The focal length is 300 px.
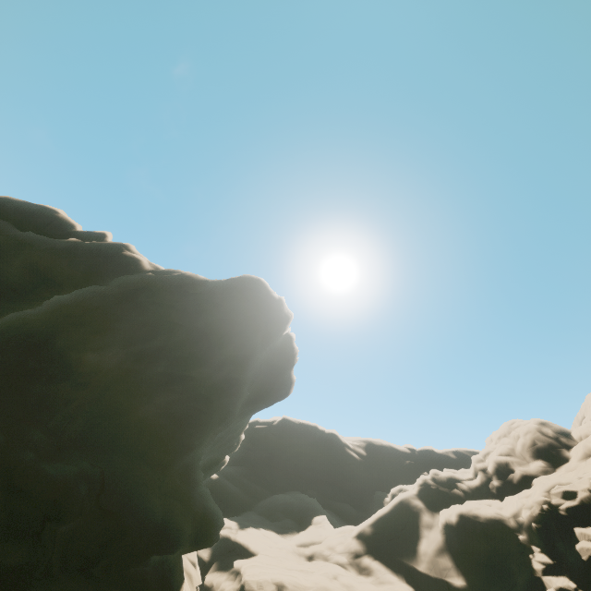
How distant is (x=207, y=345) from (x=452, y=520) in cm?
2525

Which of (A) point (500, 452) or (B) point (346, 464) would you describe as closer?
(A) point (500, 452)

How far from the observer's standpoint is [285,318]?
27266mm

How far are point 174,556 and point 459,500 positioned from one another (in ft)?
97.6

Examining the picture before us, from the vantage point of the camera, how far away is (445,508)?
29344 millimetres

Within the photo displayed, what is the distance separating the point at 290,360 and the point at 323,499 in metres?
30.9

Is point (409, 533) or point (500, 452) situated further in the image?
point (500, 452)

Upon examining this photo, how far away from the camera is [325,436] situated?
52500mm

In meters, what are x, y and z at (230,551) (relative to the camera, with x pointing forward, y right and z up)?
(26.31, -5.80, -22.82)

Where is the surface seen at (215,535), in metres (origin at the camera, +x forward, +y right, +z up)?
(13.25, -3.58, -10.74)

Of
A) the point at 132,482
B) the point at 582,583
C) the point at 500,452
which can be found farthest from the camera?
the point at 500,452

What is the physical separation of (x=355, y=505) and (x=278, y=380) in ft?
121

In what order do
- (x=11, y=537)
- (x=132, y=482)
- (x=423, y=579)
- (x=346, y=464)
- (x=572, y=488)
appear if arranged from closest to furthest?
(x=11, y=537), (x=132, y=482), (x=572, y=488), (x=423, y=579), (x=346, y=464)

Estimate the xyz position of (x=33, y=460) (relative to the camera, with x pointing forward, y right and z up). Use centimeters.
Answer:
(1122, -994, -626)

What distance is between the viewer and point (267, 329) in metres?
24.1

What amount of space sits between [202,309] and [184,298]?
5.95ft

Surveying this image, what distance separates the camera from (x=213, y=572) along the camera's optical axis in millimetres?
23703

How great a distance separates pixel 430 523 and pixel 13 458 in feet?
107

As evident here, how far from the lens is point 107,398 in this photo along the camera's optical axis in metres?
14.9

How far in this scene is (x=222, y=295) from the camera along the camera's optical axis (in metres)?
21.8

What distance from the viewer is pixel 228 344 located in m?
18.8

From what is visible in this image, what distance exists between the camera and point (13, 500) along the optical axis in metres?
9.92

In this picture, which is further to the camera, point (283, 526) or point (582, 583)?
point (283, 526)
